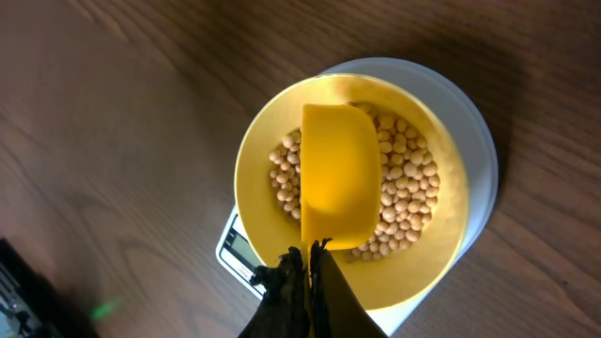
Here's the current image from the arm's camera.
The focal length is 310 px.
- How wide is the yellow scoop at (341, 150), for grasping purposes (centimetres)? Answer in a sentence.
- To grasp the yellow scoop at (341, 150), the gripper must open about 3.1 cm.
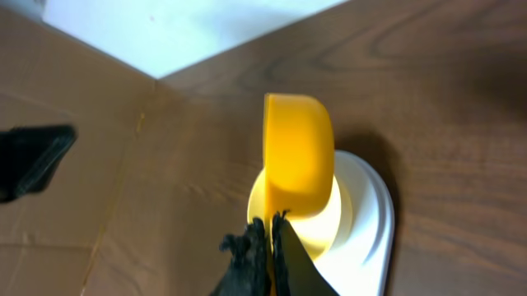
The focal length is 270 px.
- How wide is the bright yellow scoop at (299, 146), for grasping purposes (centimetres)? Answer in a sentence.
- To grasp the bright yellow scoop at (299, 146), the gripper must open about 3.0 cm.
